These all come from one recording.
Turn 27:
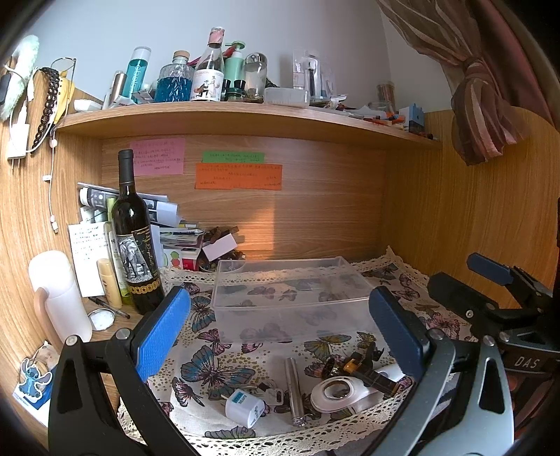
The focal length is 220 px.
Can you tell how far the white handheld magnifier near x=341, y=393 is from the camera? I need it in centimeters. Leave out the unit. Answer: 17
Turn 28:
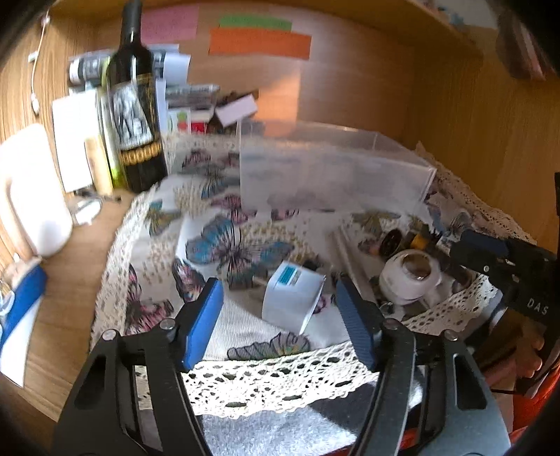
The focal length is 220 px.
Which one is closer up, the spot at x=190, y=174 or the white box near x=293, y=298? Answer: white box near x=293, y=298
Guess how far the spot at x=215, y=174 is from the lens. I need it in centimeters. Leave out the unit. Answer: 28
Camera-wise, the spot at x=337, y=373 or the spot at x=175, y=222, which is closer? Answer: spot at x=337, y=373
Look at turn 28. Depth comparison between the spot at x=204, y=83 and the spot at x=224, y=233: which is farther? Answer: spot at x=204, y=83
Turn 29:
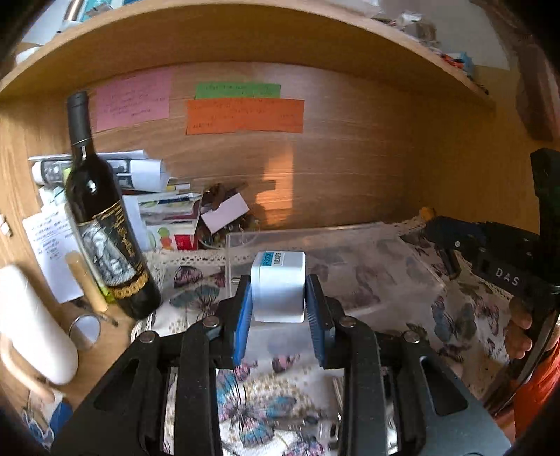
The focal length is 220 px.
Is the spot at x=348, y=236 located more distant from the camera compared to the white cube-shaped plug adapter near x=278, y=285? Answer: yes
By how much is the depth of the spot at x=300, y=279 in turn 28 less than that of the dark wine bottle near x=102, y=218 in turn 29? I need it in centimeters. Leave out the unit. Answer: 4
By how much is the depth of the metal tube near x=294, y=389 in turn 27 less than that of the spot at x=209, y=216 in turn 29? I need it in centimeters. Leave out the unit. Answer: 12
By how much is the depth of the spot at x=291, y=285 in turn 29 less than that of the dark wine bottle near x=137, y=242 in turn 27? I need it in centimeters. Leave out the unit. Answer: 17
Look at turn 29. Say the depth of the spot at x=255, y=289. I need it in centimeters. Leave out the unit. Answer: 11
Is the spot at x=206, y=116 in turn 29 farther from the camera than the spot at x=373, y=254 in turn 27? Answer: no
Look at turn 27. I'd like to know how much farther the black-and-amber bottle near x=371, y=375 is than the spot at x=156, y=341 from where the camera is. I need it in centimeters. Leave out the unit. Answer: 12
